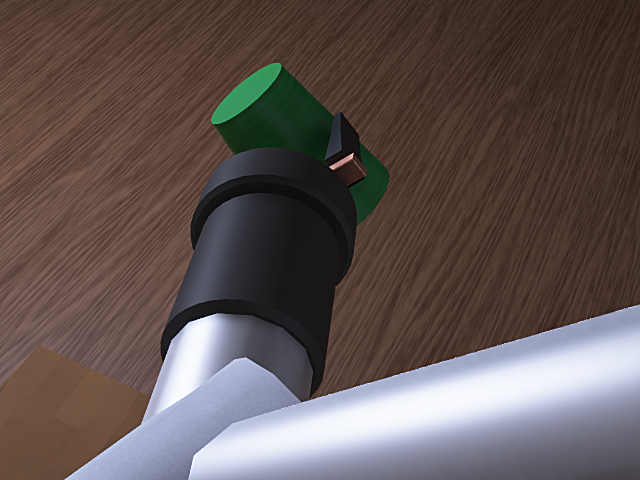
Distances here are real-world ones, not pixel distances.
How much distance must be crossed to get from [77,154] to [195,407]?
233.9cm

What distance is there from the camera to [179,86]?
267.4 cm

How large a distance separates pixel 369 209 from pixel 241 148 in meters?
0.078

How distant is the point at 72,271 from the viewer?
2091 mm

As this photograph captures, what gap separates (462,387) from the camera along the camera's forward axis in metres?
0.175

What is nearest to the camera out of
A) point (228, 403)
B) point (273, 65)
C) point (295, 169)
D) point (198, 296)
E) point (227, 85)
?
point (228, 403)

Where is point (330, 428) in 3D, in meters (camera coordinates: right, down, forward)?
(0.003, 0.049, 0.195)

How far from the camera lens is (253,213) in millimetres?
328

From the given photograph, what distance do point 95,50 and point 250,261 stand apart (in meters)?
2.768

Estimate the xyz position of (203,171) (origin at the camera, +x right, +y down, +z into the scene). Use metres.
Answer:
(-0.364, -0.214, 2.361)

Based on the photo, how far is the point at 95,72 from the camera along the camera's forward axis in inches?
108.16

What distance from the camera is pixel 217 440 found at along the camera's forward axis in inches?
8.84

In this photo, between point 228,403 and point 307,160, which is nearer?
point 228,403

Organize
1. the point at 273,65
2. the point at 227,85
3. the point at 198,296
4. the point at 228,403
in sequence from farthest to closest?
1. the point at 227,85
2. the point at 273,65
3. the point at 198,296
4. the point at 228,403

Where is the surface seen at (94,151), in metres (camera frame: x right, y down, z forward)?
(-0.728, -0.286, 2.442)

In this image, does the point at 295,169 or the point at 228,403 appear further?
the point at 295,169

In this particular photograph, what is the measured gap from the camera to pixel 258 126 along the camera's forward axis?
39.7 centimetres

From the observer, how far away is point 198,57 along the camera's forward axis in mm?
2795

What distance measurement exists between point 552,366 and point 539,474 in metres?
0.023

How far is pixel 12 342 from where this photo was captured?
1.932 m

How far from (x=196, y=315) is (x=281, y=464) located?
101 mm

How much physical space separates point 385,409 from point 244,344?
96 millimetres
